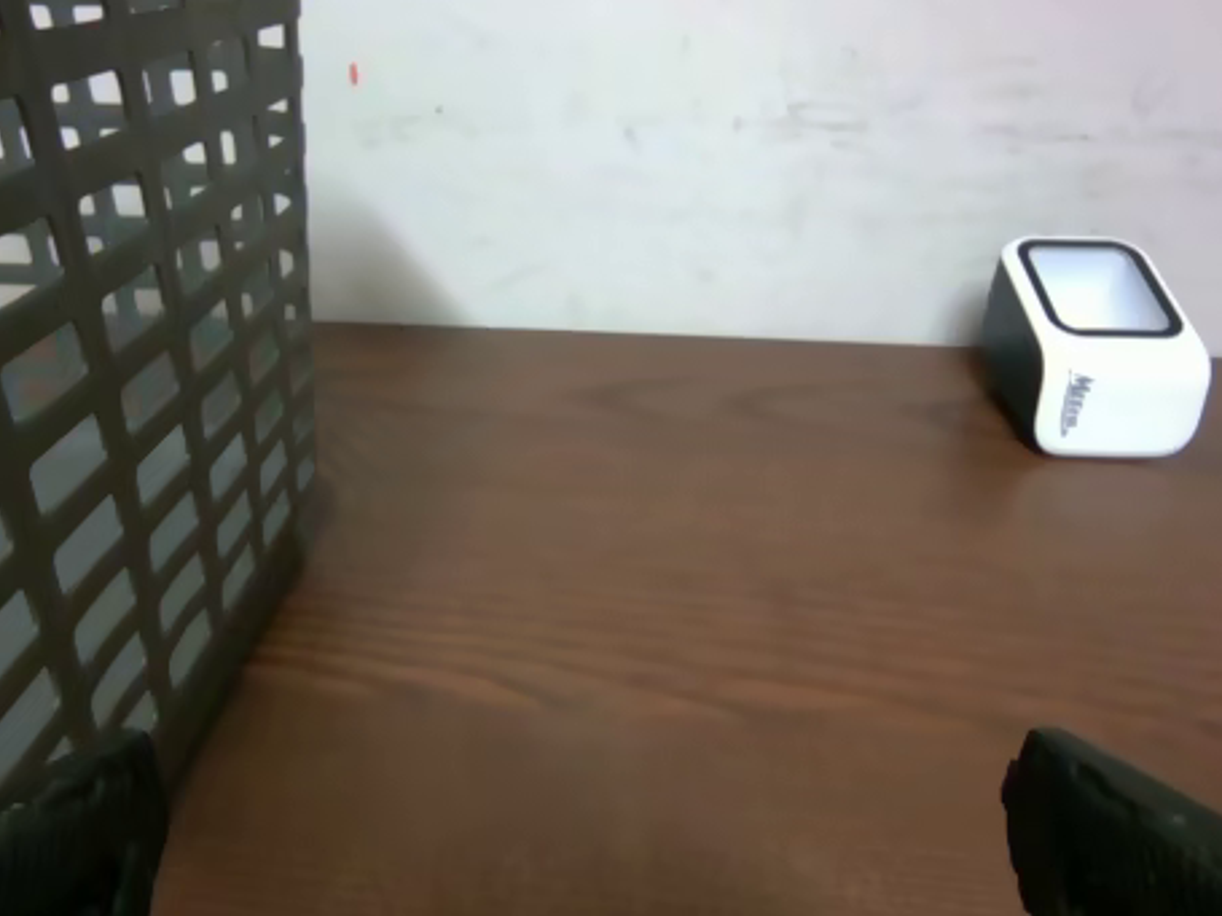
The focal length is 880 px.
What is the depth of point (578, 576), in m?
0.393
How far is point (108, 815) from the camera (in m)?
0.088
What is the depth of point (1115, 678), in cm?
34.0
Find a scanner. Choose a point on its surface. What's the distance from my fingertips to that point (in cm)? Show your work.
Where the fingertips would meet: at (571, 781), depth ~ 9.5 cm
Scanner: at (1097, 382), depth ~ 46.0 cm
Forward = object depth - fingertip depth = 46.0 - 9.5 = 36.5 cm
Right of the fingertips ~ 27.5 cm
Down from the fingertips ~ -8.1 cm
Straight-line distance = sqrt(forward**2 + right**2 + down**2) = sqrt(36.5**2 + 27.5**2 + (-8.1)**2) = 46.4 cm
